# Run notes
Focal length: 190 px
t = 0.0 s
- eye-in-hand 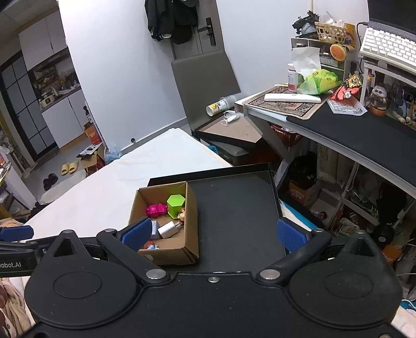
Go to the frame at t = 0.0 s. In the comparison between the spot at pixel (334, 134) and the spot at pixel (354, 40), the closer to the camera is the spot at pixel (334, 134).
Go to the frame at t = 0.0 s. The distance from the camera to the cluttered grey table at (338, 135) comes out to 352 mm.
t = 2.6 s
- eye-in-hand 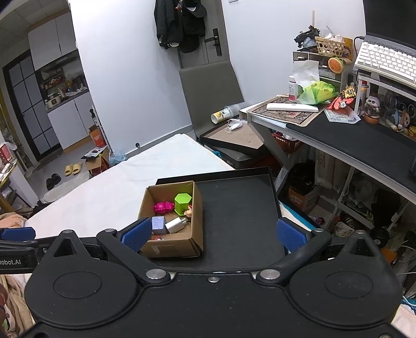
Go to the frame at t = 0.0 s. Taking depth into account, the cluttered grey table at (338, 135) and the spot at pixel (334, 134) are 9 mm apart.
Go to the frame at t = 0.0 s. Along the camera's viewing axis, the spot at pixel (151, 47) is 1446 mm out.
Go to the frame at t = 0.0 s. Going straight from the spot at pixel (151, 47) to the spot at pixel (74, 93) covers 1546 mm.
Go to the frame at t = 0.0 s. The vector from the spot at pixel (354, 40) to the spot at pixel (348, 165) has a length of 487 mm.
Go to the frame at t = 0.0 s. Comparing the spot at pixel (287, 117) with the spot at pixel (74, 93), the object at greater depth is the spot at pixel (74, 93).
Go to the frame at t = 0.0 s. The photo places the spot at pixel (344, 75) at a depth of 481 mm.
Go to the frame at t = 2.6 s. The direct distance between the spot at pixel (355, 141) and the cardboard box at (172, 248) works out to 527 mm.
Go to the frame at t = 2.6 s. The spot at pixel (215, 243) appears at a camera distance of 503 mm.
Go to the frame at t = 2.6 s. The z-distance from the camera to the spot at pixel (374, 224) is 562 mm.
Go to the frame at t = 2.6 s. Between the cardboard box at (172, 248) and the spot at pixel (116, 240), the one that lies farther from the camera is the cardboard box at (172, 248).
